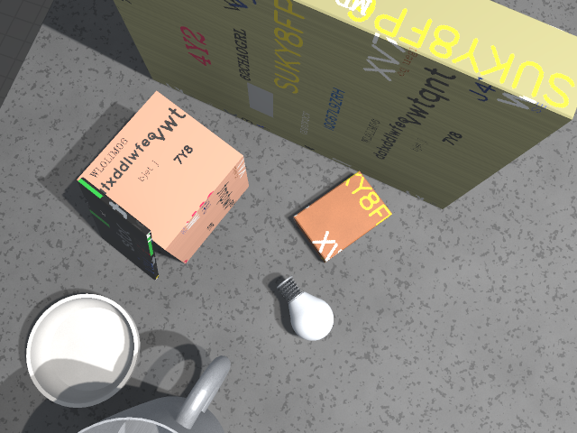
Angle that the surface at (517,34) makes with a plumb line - 90°
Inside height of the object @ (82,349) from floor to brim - 0.016m
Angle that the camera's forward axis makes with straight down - 12°
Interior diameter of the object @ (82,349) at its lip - 0.066m
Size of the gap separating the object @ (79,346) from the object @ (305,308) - 0.095m
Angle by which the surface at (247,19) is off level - 90°
